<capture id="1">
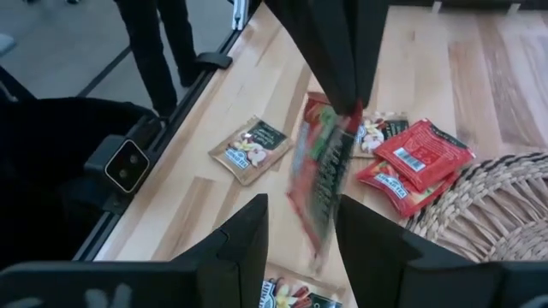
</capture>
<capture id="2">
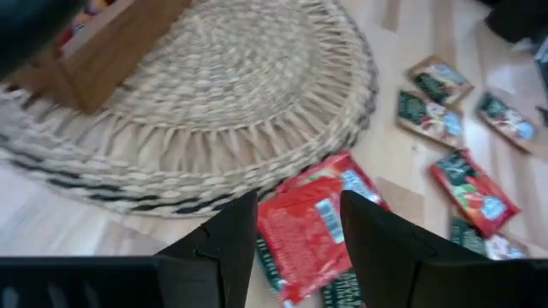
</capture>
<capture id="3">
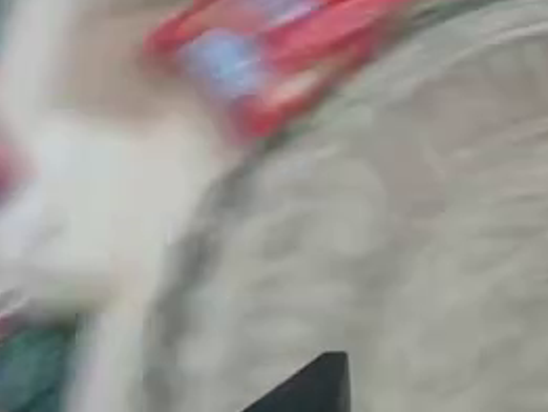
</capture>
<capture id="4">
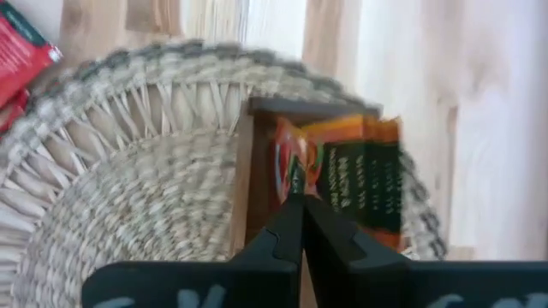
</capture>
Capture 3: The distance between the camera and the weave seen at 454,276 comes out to 26.2 cm.
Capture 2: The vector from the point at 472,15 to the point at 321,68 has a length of 34.7 cm.
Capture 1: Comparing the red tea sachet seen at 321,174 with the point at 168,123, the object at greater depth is the point at 168,123.
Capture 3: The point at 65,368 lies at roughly 26.6 cm from the camera.
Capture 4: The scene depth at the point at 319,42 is 21.3 cm.
